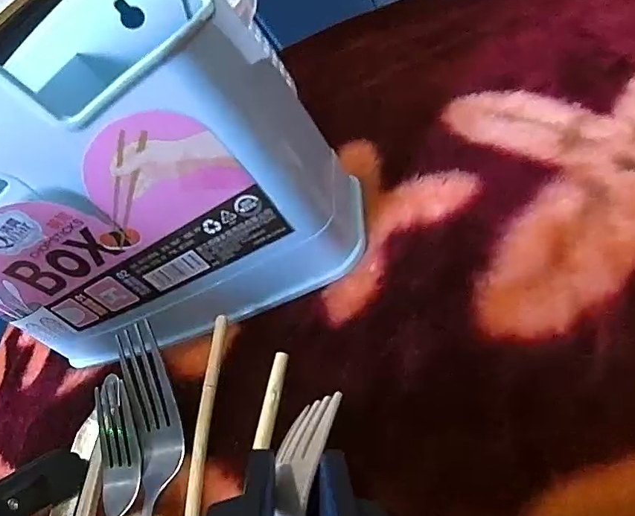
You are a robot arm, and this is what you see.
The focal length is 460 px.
1. Tell me the distance from the viewpoint to the white fork located at (301, 450).
11.8 centimeters
2. the camera and the red blanket located at (624, 354) more than 5.6 centimeters apart? Return a boolean.
True
3. Tell me the distance from the viewpoint to the point at (334, 284).
17.2 centimeters
4. nearer the camera? the point at (15, 389) or the point at (403, 418)
The point at (403, 418)
5. quick q: the point at (403, 2) under 40 centimeters from the cam? Return a boolean.
True
